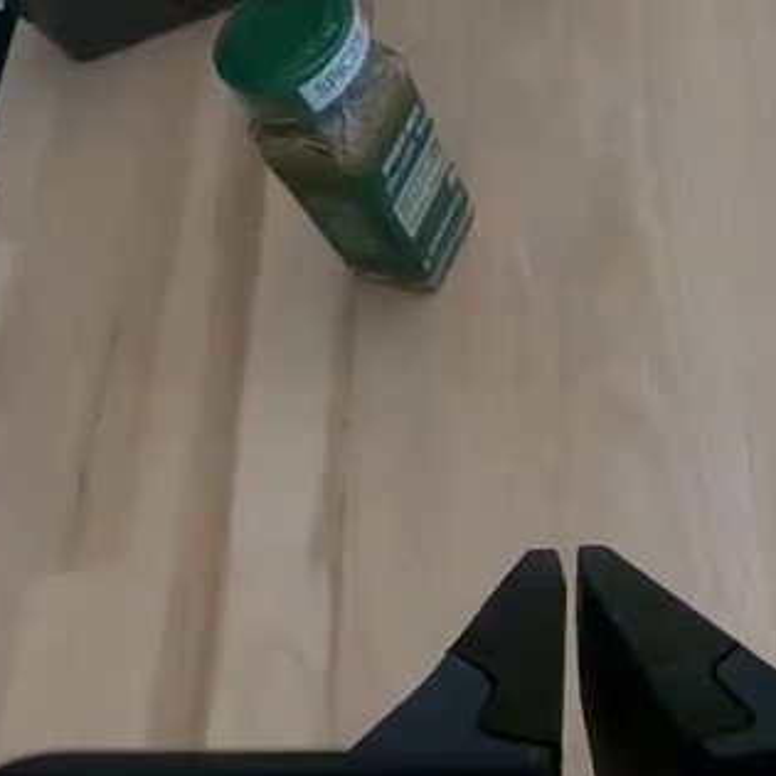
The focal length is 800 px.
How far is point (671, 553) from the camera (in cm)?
24.8
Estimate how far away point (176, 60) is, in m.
0.410
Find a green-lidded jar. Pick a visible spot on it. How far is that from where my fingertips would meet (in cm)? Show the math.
Where the fingertips would meet: pixel (558, 580), depth ~ 10.9 cm
Green-lidded jar: pixel (348, 124), depth ~ 23.7 cm
Ahead = object depth - fingertip depth = 23.7 - 10.9 = 12.8 cm
Right of the fingertips ~ -5.0 cm
Down from the fingertips ~ -11.4 cm
Straight-line distance = sqrt(ahead**2 + right**2 + down**2) = sqrt(12.8**2 + (-5.0)**2 + (-11.4)**2) = 17.9 cm
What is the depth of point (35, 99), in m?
0.434
